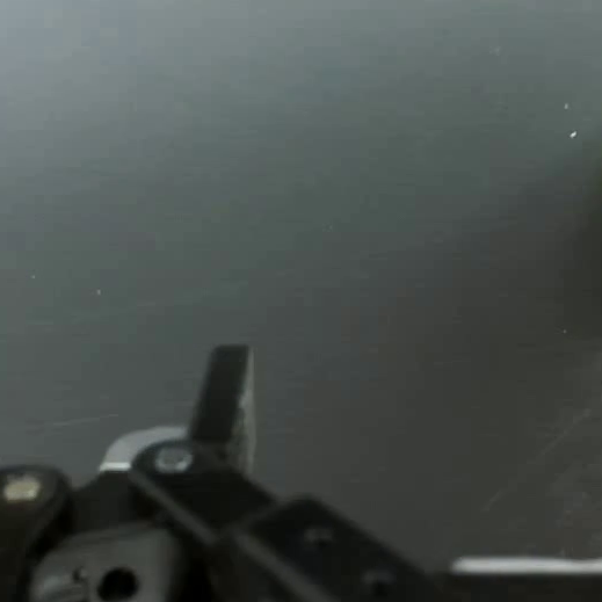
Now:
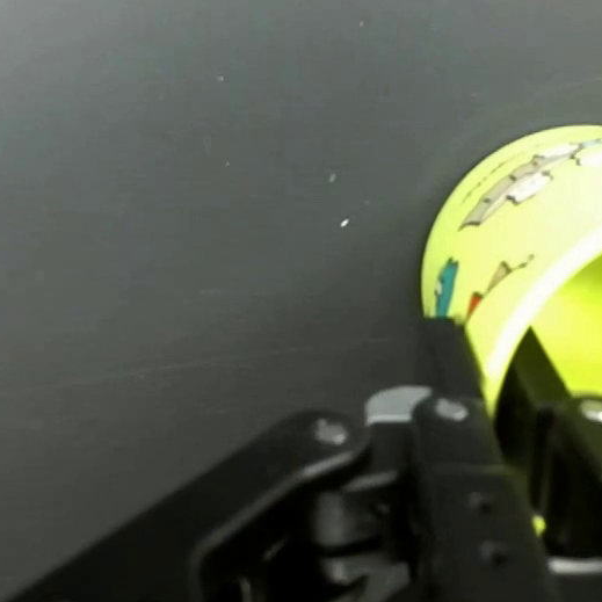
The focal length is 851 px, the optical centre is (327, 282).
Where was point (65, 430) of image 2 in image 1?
[389, 277]
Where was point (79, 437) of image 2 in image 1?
[397, 282]
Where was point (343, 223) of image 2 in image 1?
[573, 134]
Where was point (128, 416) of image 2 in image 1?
[429, 266]
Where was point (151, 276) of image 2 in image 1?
[448, 175]
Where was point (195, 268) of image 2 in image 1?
[476, 168]
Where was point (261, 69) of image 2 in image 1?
[522, 40]
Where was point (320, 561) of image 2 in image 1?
on the gripper
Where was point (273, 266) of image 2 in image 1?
[525, 164]
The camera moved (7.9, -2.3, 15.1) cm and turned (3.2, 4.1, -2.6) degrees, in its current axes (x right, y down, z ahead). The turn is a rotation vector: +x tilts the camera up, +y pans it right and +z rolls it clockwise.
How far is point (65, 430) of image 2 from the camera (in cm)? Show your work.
Same point in image 1: (389, 277)
Lens distortion: small
With the camera's turn undone = (389, 277) rotated by (-3.2, -4.1, 2.6) degrees = (327, 326)
Disparity in x = 327 − 65 = 262 px
Pixels from centre = 327 − 327 = 0 px
Depth = (focal length × move right − pixels from centre × move ahead) ÷ disparity = (851 × 7.9 − 0 × 15.1) ÷ 262 = (6722.9 − 0) ÷ 262 = 6722.9 ÷ 262 = 25.7 cm
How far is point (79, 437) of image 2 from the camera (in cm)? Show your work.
Same point in image 1: (397, 282)
Lens distortion: small
With the camera's turn undone = (397, 282) rotated by (-3.2, -4.1, 2.6) degrees = (335, 331)
Disparity in x = 335 − 79 = 256 px
Pixels from centre = 335 − 327 = 8 px
Depth = (focal length × move right − pixels from centre × move ahead) ÷ disparity = (851 × 7.9 − 8 × 15.1) ÷ 256 = (6722.9 − 120.8) ÷ 256 = 6602.1 ÷ 256 = 25.8 cm
